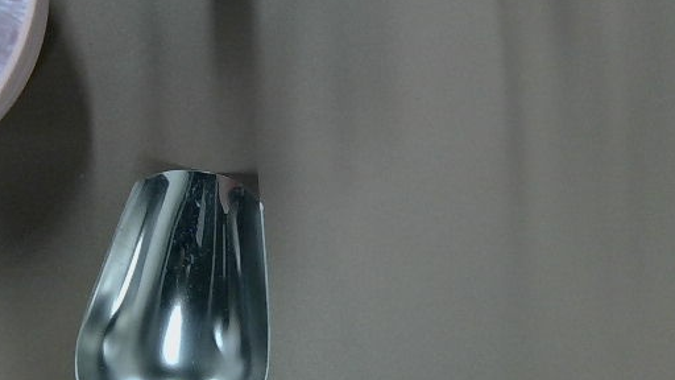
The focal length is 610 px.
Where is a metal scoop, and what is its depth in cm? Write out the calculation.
Pixel: (173, 339)
Edges: (77, 355), (266, 355)
Apparent size = 266 - 77 = 189 px
True size ≈ 9.8 cm
Depth = focal length · true size / apparent size = 610 · 9.8 / 189 = 31.6 cm
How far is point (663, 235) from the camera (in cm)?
36.0
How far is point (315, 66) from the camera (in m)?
0.345
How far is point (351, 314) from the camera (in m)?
0.353
